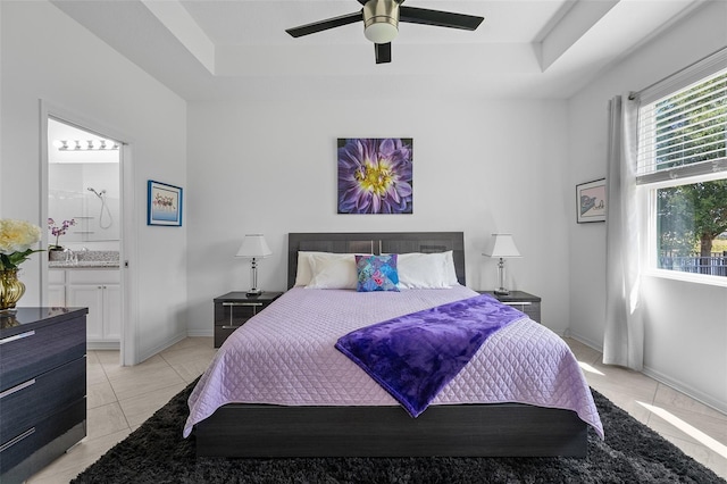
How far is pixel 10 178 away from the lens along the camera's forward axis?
6.91 ft

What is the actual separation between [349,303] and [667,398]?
241 centimetres

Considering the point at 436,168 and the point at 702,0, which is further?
the point at 436,168

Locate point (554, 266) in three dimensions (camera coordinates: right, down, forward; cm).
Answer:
(223, 28, 404)

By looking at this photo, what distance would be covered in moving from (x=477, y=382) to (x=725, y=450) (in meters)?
1.48

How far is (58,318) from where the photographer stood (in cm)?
182

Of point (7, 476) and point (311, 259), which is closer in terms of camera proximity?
point (7, 476)

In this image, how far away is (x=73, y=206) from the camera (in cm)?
409

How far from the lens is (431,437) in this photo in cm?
175

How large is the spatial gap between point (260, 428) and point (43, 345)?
3.85 ft

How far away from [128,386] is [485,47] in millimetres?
4352

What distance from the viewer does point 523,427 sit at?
174 centimetres

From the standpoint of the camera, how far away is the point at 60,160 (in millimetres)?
4082

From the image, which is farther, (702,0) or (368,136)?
(368,136)

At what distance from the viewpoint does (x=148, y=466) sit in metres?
1.75

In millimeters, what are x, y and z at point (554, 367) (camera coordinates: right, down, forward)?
(983, 645, 1777)

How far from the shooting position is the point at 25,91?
2.21 meters

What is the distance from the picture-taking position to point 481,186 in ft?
13.3

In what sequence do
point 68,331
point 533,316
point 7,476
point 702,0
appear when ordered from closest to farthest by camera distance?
point 7,476
point 68,331
point 702,0
point 533,316

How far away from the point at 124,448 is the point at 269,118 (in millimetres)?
3351

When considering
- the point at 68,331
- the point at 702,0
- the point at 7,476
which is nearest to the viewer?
the point at 7,476

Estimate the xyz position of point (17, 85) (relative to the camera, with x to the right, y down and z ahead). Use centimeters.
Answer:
(-215, -97, 215)

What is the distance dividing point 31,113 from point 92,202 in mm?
2197
